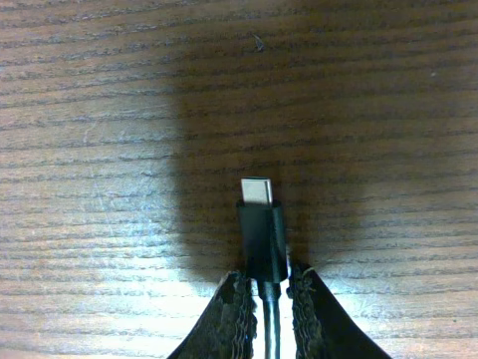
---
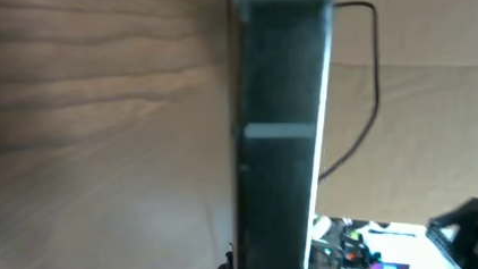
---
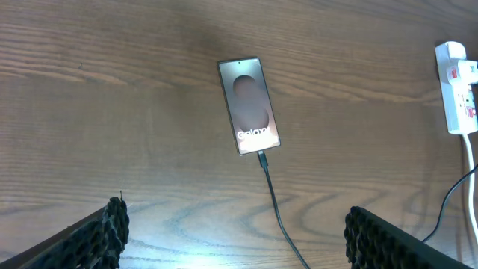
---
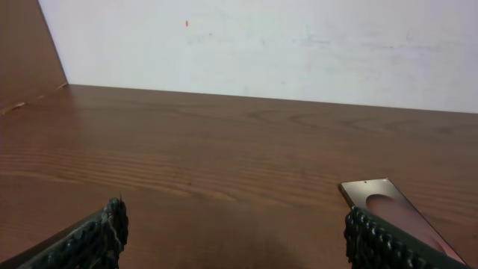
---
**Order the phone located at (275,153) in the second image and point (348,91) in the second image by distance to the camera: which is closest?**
phone located at (275,153) in the second image

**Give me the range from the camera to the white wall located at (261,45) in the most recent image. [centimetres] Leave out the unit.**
55.7

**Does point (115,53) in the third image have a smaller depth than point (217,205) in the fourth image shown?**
no

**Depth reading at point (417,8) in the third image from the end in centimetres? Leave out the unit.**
75.8

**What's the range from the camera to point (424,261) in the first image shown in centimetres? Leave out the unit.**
9.1

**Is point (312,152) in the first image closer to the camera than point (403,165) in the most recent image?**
yes

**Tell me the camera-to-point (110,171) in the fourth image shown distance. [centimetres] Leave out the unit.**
36.7

